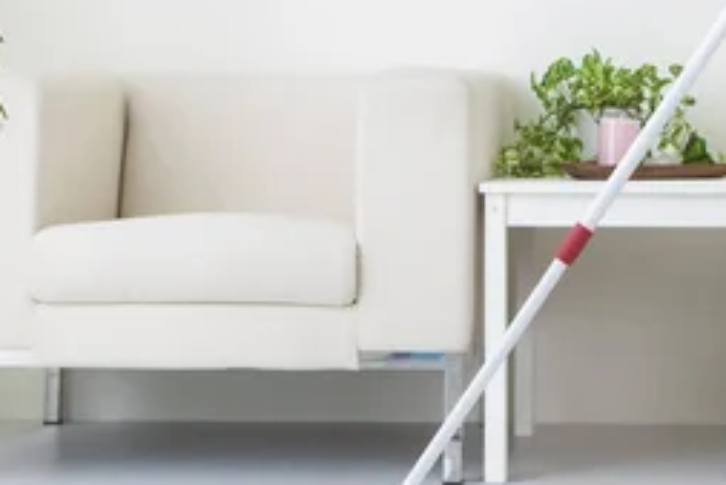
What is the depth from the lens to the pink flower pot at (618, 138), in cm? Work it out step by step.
Edge pixels: (611, 109), (611, 167)
Actual size across the line of sight ≈ 10.6 cm
Size in the image = 167 − 109 = 58 px
Focal length ≈ 2040 px
Distance from the camera = focal length × actual size ÷ size in the image = 2040 × 10.6 ÷ 58 = 372.8 cm
